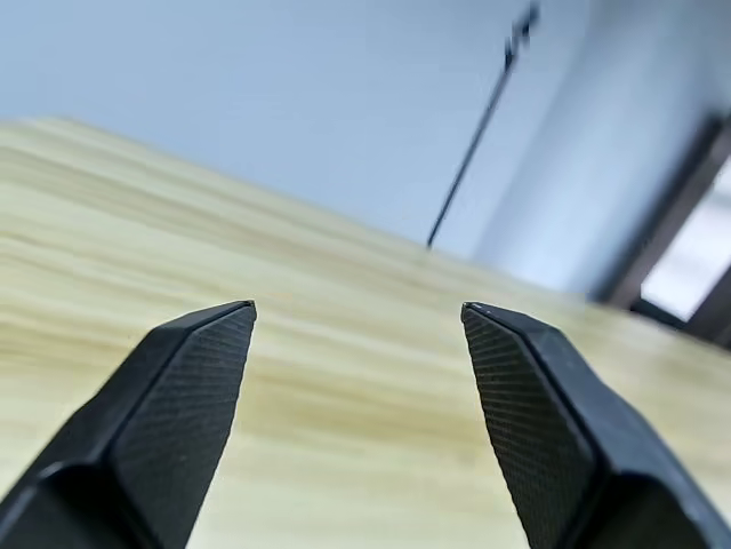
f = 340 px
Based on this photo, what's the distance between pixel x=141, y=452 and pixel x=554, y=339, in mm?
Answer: 76
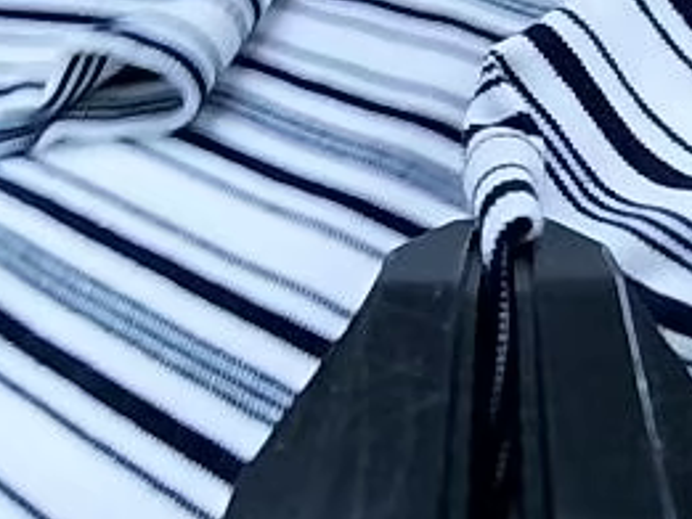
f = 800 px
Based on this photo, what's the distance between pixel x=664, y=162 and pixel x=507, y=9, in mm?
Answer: 45
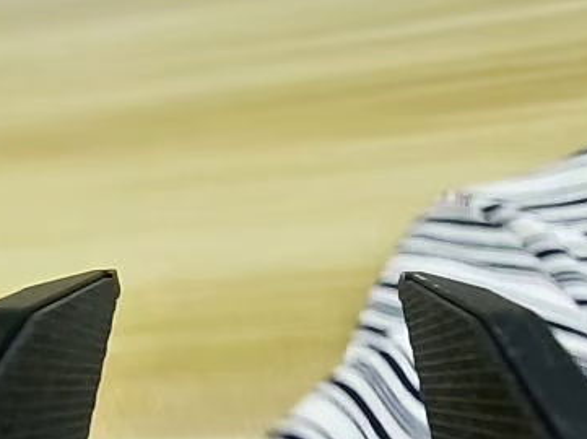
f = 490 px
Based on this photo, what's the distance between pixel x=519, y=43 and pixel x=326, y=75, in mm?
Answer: 110
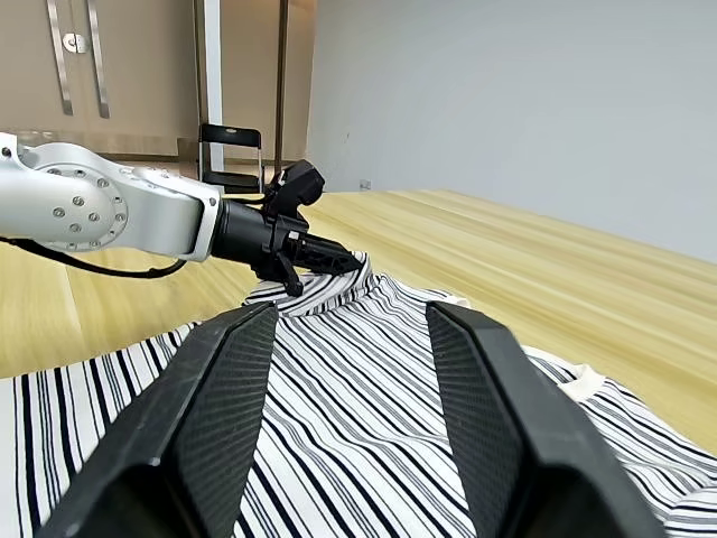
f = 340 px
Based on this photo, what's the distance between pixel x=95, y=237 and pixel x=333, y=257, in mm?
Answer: 178
